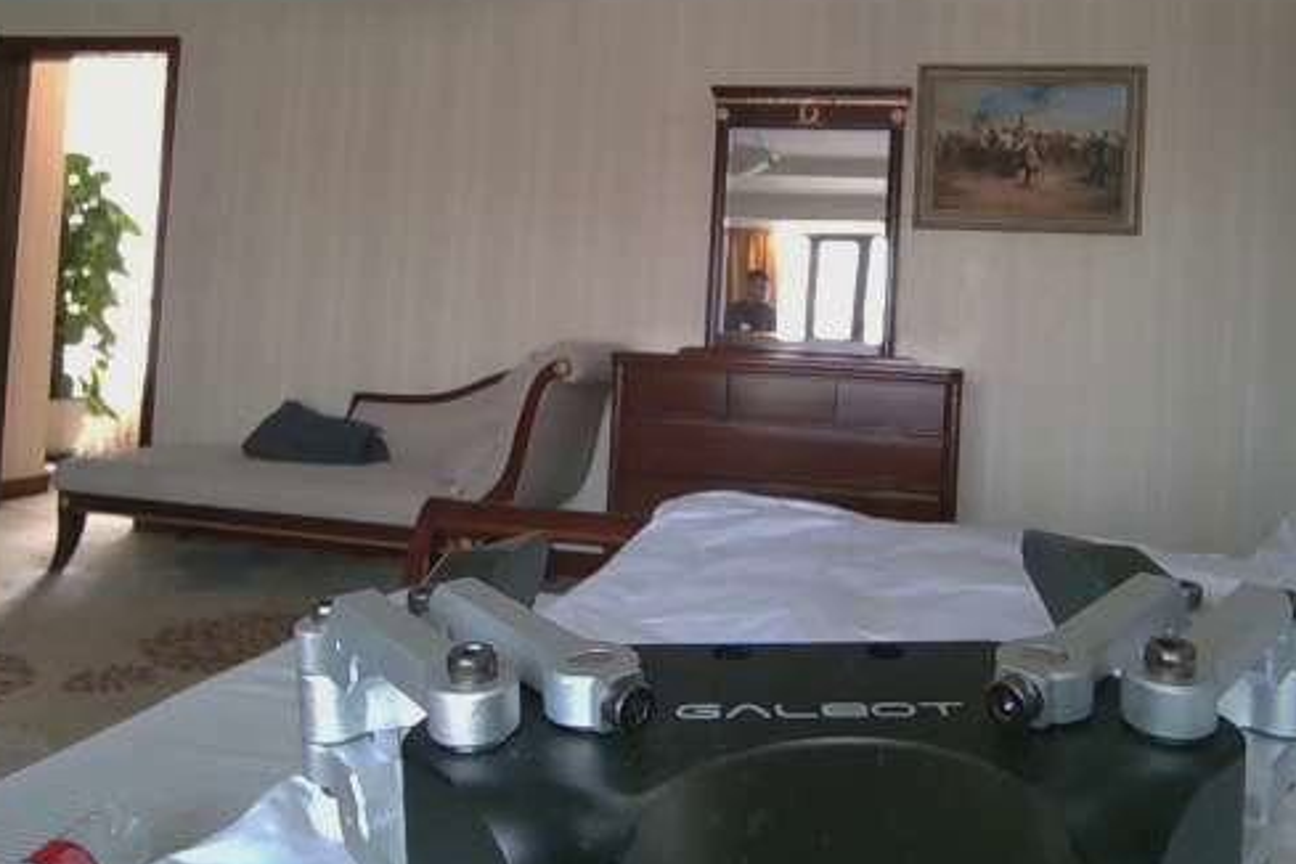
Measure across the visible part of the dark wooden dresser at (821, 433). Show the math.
Real size ~ 108.8 cm
Opposite edges: (613, 432), (958, 435)
Size in pixels = sqrt((958 - 613)**2 + (435 - 432)**2) = 345 px
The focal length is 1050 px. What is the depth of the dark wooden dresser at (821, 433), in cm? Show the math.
Distance from the camera = focal length * real size / size in pixels = 1050 * 108.8 / 345 = 331.1 cm
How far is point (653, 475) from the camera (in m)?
3.350
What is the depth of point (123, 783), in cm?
102.8
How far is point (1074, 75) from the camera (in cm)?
358.4
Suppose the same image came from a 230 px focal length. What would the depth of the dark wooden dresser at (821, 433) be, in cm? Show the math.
Distance from the camera = focal length * real size / size in pixels = 230 * 108.8 / 345 = 72.5 cm
